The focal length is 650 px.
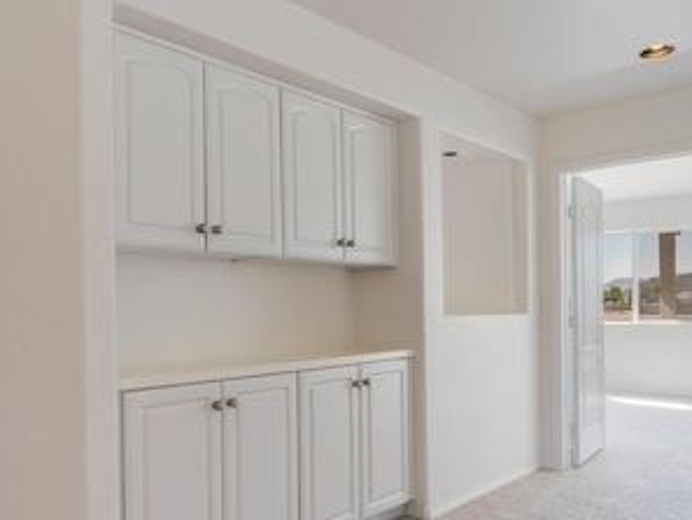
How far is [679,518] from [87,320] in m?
3.21

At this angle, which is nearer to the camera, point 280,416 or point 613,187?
point 280,416

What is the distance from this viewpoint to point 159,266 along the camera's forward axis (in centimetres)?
278

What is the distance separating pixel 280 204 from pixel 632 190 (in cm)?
627

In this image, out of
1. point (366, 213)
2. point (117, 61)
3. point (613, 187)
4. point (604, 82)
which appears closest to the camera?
point (117, 61)

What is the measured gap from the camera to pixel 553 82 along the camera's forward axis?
4.01 m

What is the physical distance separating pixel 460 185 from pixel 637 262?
5.09 metres

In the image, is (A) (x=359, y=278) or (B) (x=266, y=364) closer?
(B) (x=266, y=364)

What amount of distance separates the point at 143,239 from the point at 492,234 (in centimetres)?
287

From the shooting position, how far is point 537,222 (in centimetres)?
466

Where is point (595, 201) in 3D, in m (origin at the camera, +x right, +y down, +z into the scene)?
(1.84, -0.42, 5.14)

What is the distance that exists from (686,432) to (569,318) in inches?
88.1

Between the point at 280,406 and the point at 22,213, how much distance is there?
4.23 ft

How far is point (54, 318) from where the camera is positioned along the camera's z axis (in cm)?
191

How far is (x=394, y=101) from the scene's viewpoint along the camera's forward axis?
11.2ft

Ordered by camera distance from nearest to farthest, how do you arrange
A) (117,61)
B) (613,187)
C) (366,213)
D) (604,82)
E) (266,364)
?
(117,61) → (266,364) → (366,213) → (604,82) → (613,187)

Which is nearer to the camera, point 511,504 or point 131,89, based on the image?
point 131,89

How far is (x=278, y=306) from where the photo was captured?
3.31 m

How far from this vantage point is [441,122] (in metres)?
3.78

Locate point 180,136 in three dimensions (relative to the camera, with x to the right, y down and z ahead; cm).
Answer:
(-64, -47, 249)

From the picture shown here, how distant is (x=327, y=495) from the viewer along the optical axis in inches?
114

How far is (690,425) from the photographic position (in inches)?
248

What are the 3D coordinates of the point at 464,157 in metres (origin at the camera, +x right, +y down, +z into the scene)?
(0.77, -0.67, 4.53)
